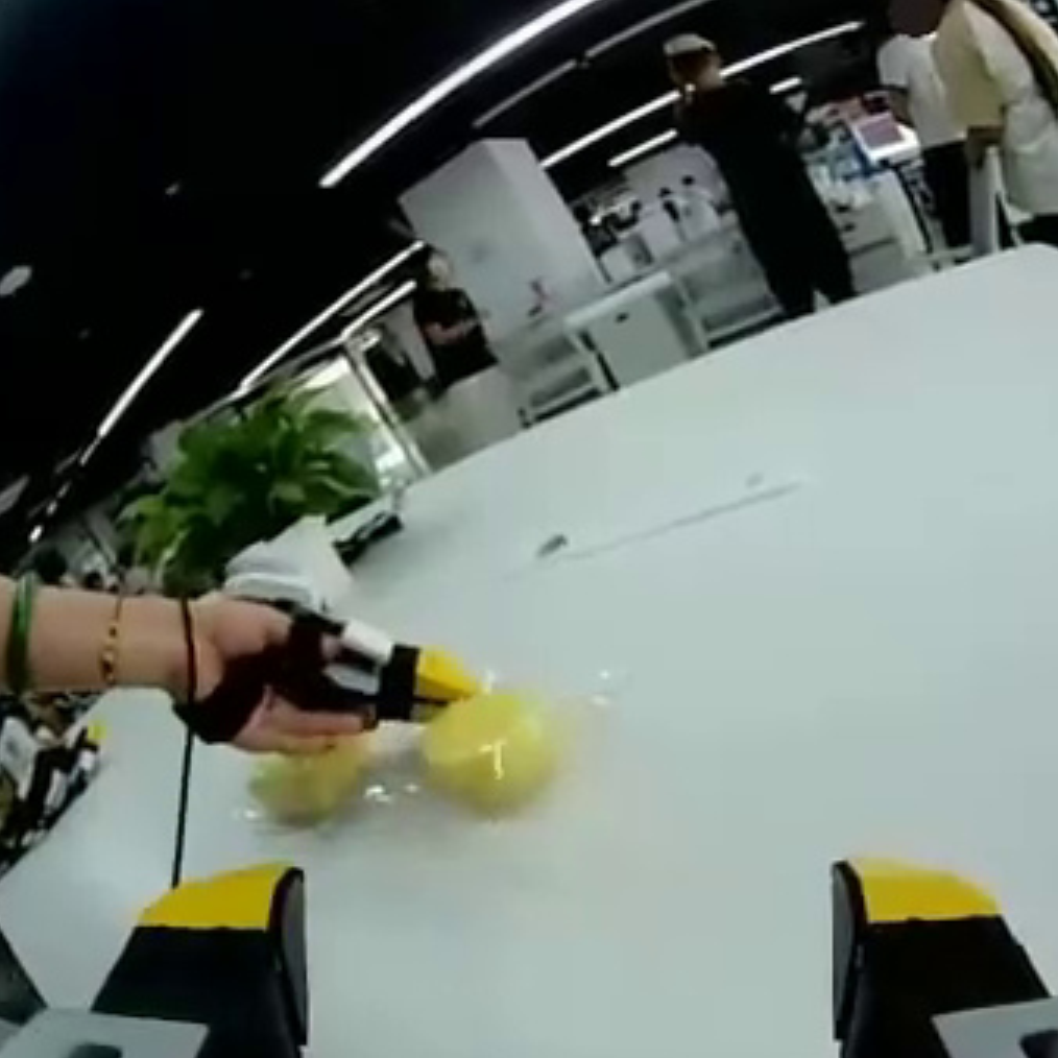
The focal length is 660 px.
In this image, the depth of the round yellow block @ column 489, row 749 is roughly 34.9cm.
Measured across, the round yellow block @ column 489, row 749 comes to 7.5cm.
